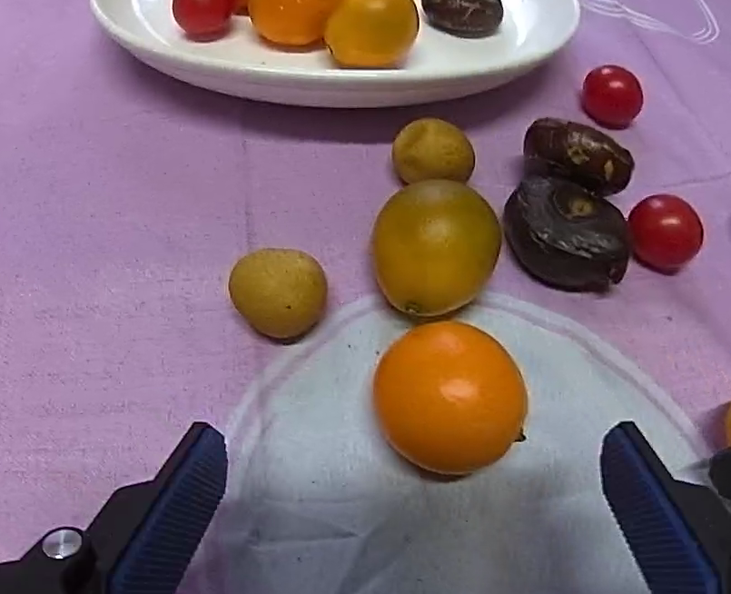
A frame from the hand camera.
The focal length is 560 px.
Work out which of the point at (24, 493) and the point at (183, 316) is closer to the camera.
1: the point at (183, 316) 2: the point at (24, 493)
2
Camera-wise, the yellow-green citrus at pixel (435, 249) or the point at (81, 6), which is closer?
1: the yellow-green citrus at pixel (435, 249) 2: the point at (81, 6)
1
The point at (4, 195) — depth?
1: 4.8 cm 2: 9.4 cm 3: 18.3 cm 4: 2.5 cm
3
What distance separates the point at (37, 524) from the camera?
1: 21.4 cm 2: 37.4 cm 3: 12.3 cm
3
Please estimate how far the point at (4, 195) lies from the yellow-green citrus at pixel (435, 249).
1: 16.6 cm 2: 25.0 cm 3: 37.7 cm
1
